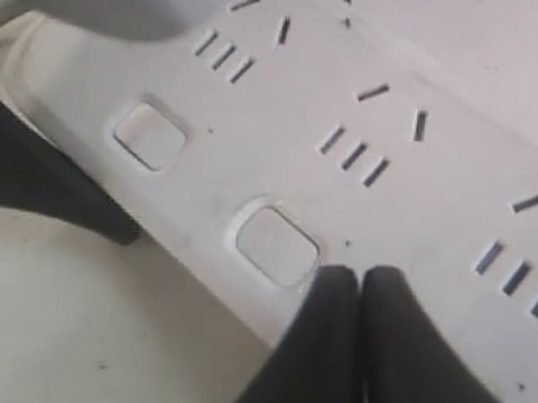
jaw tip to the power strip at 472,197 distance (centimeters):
3.5
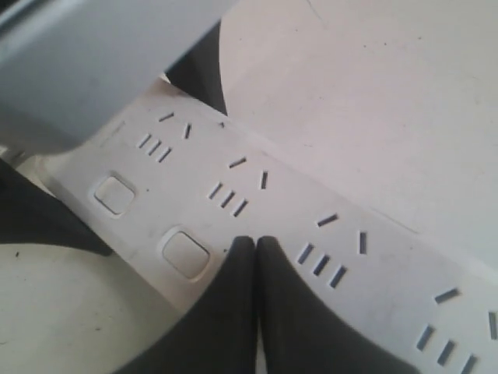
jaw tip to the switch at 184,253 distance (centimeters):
2.1
